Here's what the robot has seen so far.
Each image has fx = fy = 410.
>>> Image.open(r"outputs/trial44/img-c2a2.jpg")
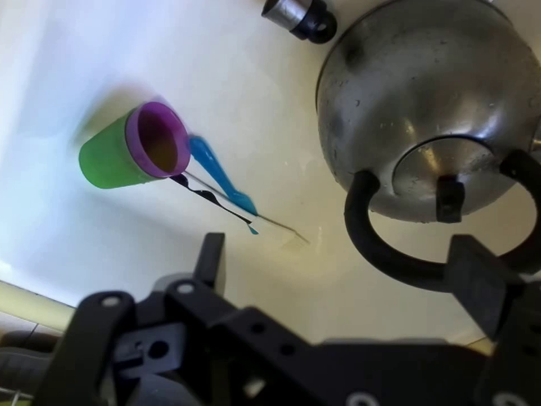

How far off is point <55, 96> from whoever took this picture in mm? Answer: approximately 417 millimetres
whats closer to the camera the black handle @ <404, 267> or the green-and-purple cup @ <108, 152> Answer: the black handle
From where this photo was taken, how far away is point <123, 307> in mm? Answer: approximately 104 millimetres
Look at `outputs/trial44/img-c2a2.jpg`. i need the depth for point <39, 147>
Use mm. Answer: approximately 437 millimetres
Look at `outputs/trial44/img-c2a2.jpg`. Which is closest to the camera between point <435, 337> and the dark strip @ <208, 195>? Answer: point <435, 337>
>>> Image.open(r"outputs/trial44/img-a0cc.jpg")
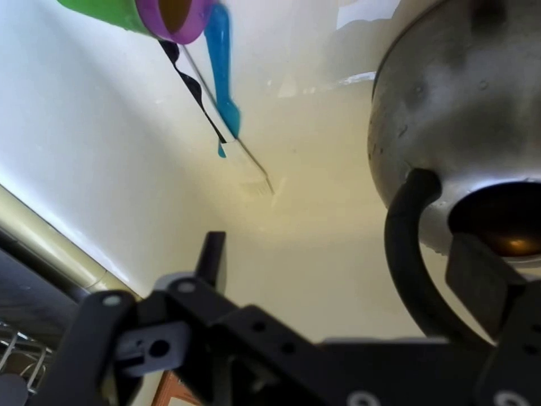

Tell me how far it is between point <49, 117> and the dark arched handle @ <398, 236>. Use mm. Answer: approximately 292 millimetres
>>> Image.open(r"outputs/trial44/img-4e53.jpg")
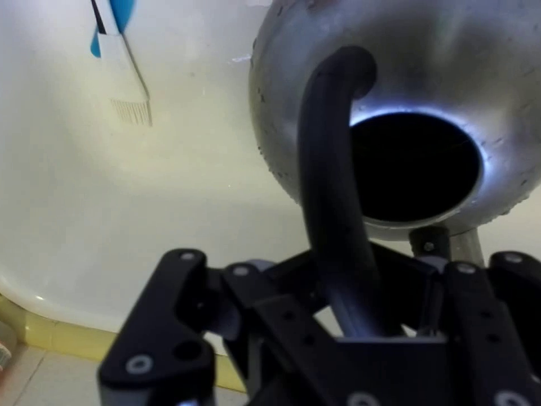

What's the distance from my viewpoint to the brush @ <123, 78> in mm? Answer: approximately 349 millimetres
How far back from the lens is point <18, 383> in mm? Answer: approximately 362 millimetres
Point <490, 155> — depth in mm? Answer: approximately 191 millimetres
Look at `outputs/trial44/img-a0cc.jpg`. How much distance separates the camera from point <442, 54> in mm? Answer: approximately 257 millimetres
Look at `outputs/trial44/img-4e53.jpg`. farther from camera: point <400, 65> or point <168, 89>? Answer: point <168, 89>
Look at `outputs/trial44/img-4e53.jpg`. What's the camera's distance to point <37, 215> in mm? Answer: approximately 363 millimetres
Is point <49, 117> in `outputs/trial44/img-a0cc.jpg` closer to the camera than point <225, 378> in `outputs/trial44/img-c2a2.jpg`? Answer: no
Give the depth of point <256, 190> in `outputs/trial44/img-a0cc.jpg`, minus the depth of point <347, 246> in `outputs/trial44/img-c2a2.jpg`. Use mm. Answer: -86 millimetres
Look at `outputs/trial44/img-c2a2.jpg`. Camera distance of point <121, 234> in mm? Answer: approximately 490 millimetres
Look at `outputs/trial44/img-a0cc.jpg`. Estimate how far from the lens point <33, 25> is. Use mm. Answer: approximately 326 millimetres
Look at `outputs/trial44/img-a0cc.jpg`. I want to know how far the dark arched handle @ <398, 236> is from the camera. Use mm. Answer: approximately 228 millimetres
